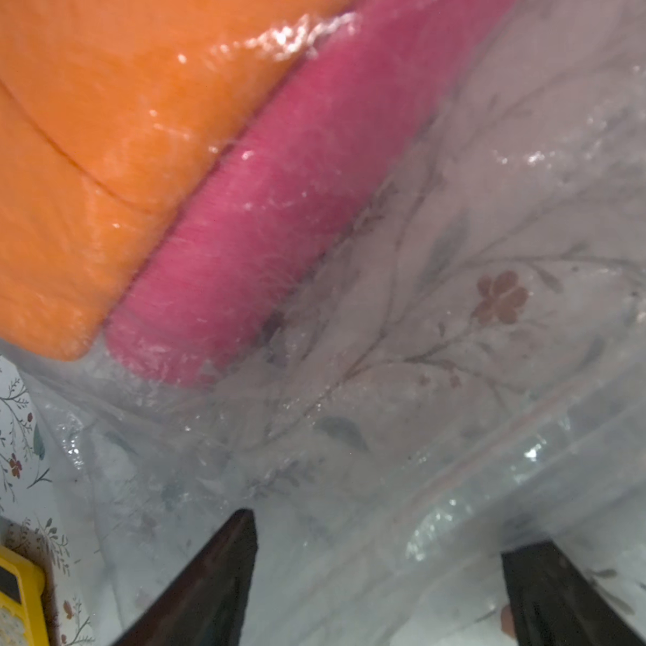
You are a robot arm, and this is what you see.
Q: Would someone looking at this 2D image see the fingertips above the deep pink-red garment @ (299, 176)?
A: No.
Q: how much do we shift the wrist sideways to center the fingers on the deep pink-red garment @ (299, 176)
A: About 20 mm left.
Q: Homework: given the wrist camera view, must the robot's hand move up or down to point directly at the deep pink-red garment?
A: Move the hand up.
